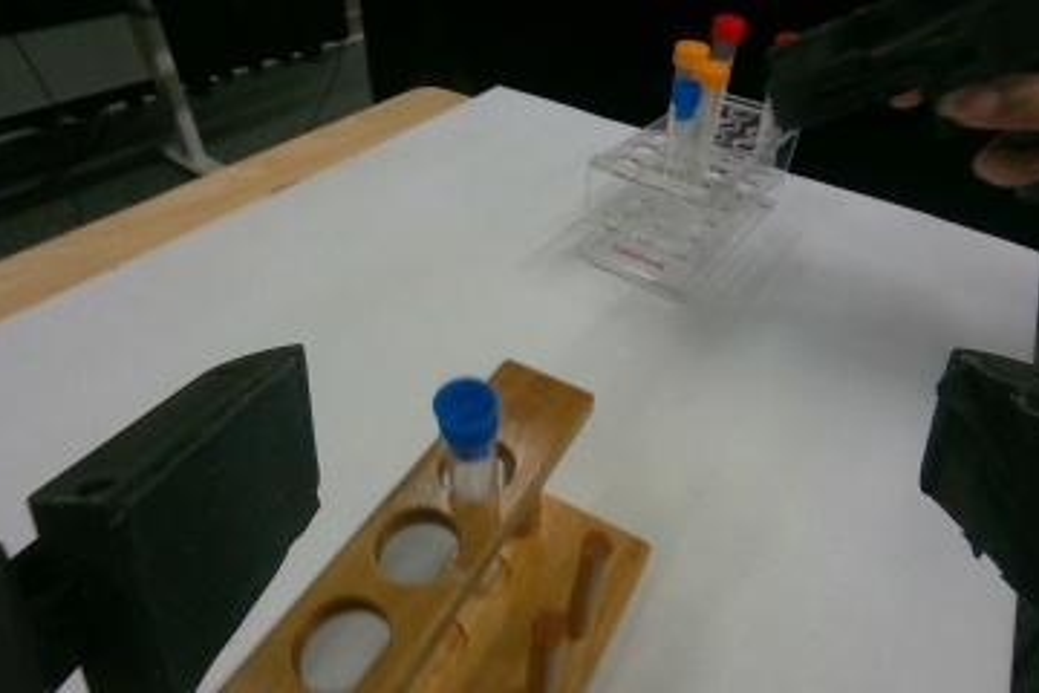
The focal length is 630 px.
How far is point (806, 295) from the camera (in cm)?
40.5
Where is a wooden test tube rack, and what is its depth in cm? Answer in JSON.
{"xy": [541, 555], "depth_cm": 24.5}
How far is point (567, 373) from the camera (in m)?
0.341
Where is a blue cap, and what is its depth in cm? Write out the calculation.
Pixel: (463, 402)
Edges: (466, 379), (466, 457)
Apparent size = 457 − 379 = 78 px
True size ≈ 2.0 cm
Depth = focal length × true size / apparent size = 630 × 2.0 / 78 = 16.2 cm
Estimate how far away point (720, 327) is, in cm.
37.8
